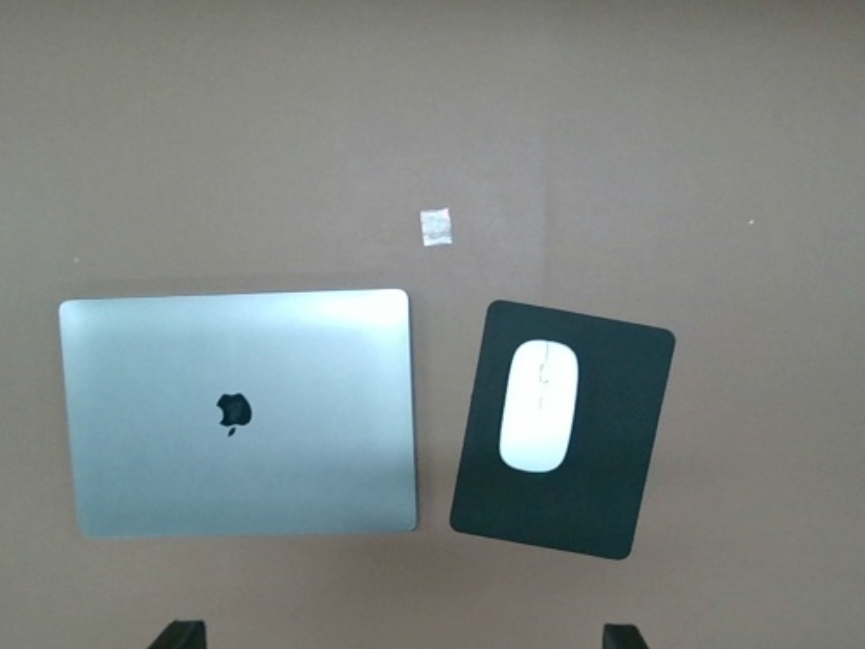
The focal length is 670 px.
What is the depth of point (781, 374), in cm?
57.3
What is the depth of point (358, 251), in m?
0.572
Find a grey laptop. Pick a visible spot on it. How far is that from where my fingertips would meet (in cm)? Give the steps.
Where the fingertips would meet: pixel (406, 640), depth: about 16.4 cm
Grey laptop: pixel (229, 414), depth: about 57.7 cm
Ahead = object depth - fingertip depth = 57.7 - 16.4 = 41.3 cm
Right of the fingertips: about -17.8 cm
Down from the fingertips: about -3.8 cm
Total distance = sqrt(ahead^2 + right^2 + down^2) = sqrt(41.3^2 + (-17.8)^2 + (-3.8)^2) = 45.1 cm
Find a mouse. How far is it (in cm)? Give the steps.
Position in the image: (540, 395)
Edges: (529, 472), (549, 342)
Size in the image = sqrt((549 - 529)^2 + (472 - 342)^2) = 132 px
Physical size: about 11.4 cm
Distance = focal length * physical size / size in the image = 670 * 11.4 / 132 = 57.9 cm
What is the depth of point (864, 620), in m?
0.592
